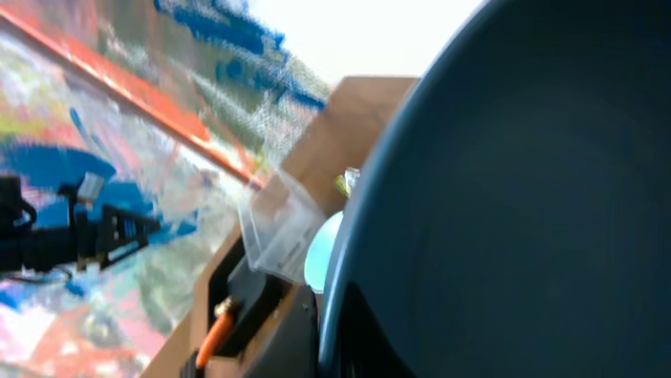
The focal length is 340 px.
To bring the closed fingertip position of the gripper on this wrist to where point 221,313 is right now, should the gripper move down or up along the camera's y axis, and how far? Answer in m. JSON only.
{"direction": "down", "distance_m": 0.224}

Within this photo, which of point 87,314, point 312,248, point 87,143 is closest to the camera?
point 312,248

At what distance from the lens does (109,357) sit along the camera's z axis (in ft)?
3.517

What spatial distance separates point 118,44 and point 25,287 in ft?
2.337

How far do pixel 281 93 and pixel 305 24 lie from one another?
0.665 ft

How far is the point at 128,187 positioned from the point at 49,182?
0.181 meters

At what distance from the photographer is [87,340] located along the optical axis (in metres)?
1.033

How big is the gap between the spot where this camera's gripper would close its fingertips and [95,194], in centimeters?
52.9

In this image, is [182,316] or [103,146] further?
[182,316]

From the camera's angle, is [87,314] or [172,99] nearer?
[172,99]

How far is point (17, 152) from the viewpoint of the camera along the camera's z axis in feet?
2.758

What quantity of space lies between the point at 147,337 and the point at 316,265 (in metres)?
0.892

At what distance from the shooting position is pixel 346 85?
3.281ft

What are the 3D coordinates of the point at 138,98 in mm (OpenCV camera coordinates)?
(-512, -236, 895)

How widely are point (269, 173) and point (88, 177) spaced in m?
0.572

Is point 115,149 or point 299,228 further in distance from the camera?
point 115,149

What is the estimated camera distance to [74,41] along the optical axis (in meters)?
0.817

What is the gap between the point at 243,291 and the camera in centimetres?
74.4

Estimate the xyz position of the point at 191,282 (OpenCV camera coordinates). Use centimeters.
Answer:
(-45.2, 30.7, 108.6)

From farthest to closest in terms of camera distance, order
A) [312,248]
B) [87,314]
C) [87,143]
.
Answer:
1. [87,314]
2. [87,143]
3. [312,248]

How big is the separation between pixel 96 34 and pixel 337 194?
0.721 m

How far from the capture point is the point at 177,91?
92.1 centimetres

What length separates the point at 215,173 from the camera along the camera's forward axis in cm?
101.6

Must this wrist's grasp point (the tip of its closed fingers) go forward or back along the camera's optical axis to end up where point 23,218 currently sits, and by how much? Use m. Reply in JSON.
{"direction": "forward", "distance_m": 0.332}

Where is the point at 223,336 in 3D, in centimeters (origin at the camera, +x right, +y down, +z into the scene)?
(-20.9, 28.7, 65.3)

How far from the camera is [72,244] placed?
448mm

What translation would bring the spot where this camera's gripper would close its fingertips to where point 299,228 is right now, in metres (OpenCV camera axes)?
(-0.051, 0.030, 0.441)
